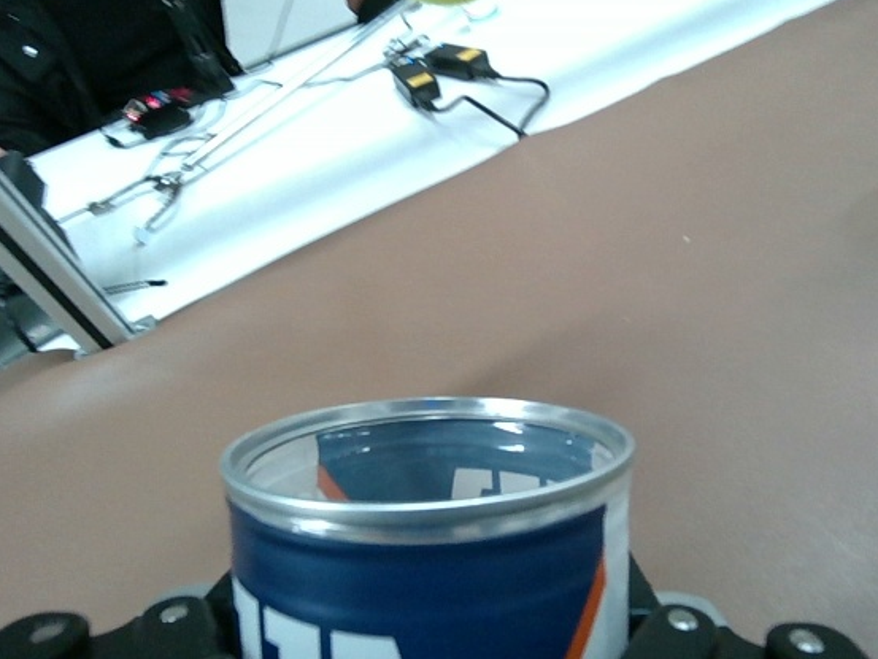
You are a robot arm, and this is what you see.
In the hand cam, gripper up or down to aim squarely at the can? up
